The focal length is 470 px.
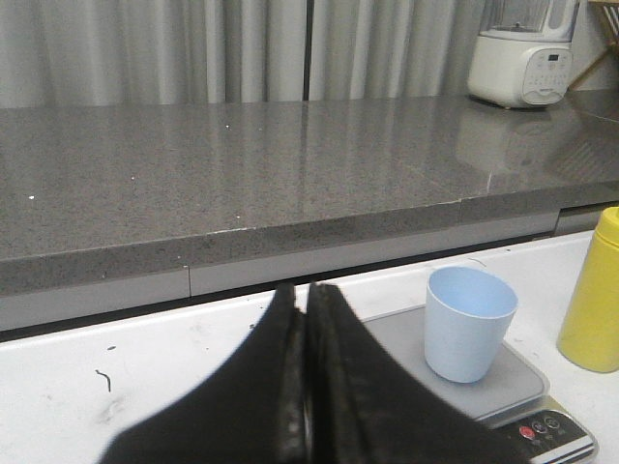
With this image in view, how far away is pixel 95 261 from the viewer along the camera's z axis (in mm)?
500

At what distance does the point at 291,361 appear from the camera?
0.271ft

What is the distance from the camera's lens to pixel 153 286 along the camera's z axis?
542mm

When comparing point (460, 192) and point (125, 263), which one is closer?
point (125, 263)

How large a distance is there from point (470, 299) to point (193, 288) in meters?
0.312

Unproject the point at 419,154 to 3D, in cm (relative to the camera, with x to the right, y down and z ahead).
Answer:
(19.1, -9.9, 83.2)

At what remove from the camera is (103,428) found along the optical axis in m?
0.410

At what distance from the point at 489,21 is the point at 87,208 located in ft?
3.834

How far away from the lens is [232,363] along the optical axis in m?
0.079

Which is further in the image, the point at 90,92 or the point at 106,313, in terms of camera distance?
the point at 90,92

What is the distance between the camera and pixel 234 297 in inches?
23.46

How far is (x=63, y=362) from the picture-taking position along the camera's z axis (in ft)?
1.570

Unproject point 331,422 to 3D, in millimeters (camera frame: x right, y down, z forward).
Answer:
(3, 32, 72)

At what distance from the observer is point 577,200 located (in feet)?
2.471

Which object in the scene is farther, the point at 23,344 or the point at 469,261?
the point at 469,261

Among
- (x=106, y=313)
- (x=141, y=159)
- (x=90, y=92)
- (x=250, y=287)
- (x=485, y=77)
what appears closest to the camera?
(x=106, y=313)

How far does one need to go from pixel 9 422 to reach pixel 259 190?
0.370m

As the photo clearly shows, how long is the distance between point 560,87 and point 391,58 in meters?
0.420

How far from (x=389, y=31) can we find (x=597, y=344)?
96.8 cm

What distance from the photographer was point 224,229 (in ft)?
1.787

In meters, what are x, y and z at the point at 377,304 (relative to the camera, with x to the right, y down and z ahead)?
(0.084, 0.116, 0.590)

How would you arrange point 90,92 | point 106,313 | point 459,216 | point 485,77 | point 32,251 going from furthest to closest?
point 485,77 > point 90,92 > point 459,216 > point 106,313 > point 32,251

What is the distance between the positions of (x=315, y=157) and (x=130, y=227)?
0.345 meters
